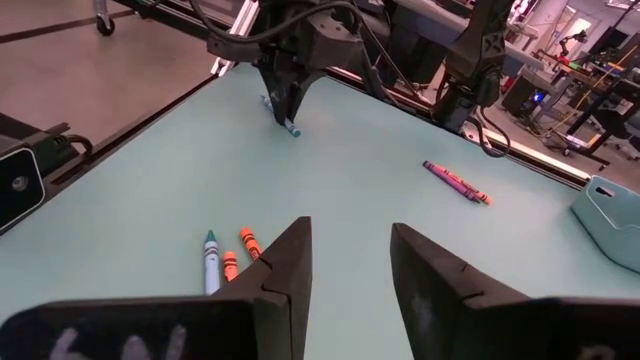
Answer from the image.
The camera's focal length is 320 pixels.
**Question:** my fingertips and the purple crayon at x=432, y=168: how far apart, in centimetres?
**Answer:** roughly 36.6 centimetres

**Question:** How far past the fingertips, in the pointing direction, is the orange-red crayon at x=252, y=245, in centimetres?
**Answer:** roughly 11.3 centimetres

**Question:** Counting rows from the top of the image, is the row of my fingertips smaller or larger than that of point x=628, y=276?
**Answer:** smaller

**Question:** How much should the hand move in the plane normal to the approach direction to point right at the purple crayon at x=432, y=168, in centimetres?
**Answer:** right: 13.7 centimetres, down: 8.5 centimetres

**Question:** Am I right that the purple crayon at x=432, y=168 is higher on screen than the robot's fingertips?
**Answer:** yes

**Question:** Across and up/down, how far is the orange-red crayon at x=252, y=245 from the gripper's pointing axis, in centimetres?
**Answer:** left: 6.5 centimetres, down: 7.4 centimetres

